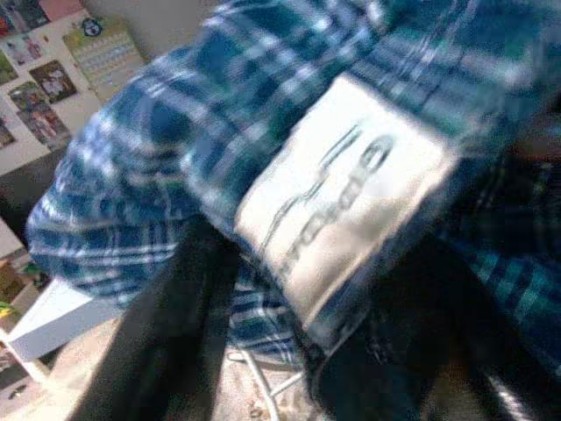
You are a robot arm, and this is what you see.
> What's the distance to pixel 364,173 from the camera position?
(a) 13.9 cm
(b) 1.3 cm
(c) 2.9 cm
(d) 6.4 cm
(d)
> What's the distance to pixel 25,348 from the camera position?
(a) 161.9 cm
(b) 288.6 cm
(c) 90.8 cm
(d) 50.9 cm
(d)
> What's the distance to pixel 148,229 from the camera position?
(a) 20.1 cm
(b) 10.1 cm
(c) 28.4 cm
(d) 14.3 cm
(b)
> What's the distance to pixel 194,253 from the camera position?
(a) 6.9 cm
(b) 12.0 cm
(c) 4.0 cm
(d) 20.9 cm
(a)
